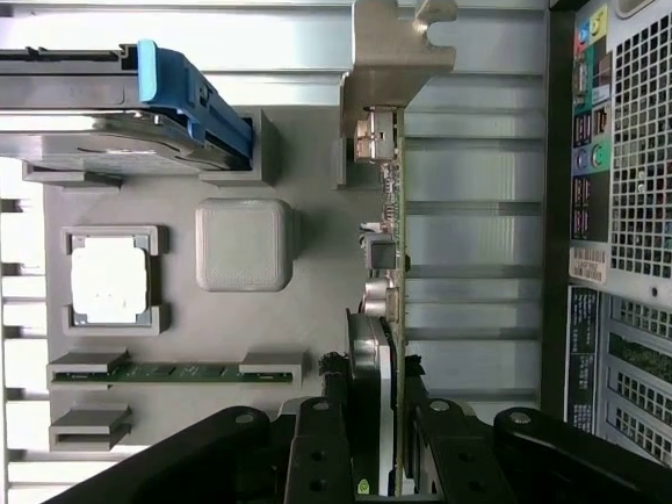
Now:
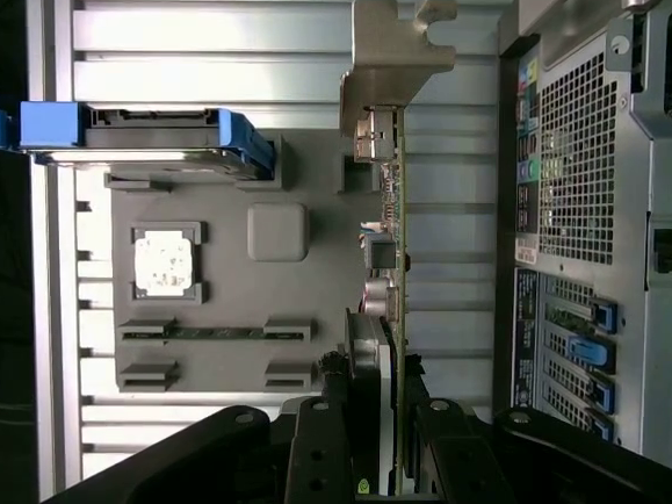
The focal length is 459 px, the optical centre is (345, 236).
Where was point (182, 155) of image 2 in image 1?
[91, 121]
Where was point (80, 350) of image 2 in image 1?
[7, 390]
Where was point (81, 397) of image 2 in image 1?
[8, 451]
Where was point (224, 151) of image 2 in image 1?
[155, 116]
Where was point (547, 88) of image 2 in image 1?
[624, 44]
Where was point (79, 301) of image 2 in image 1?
[5, 327]
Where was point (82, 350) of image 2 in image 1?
[10, 390]
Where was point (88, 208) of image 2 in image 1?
[18, 208]
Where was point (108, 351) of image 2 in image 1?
[44, 392]
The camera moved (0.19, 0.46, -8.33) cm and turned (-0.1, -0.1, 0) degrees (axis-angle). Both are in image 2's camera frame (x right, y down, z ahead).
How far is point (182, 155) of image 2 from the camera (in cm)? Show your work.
Match in image 1: (91, 121)
Lens distortion: small
Without the rotation = (91, 121) rotated by (0.1, 0.1, 0) degrees = (92, 120)
Parallax in x = 92 − 182 = -90 px
Pixels from centre = 92 − 345 = -253 px
Depth = (focal length × move right − pixels from centre × move ahead) ÷ parallax = (459 × 0.19 − (-253) × (-8.33)) ÷ (-90) = (87.21 − 2107.49) ÷ (-90) = -2020.28 ÷ (-90) = 22.4 cm
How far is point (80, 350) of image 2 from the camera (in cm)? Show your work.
Match in image 1: (7, 390)
Lens distortion: small
Without the rotation = (7, 390) rotated by (0.1, 0.1, 0) degrees = (8, 389)
Parallax in x = 8 − 80 = -72 px
Pixels from centre = 8 − 345 = -337 px
Depth = (focal length × move right − pixels from centre × move ahead) ÷ parallax = (459 × 0.19 − (-337) × (-8.33)) ÷ (-72) = (87.21 − 2807.21) ÷ (-72) = -2720 ÷ (-72) = 37.8 cm
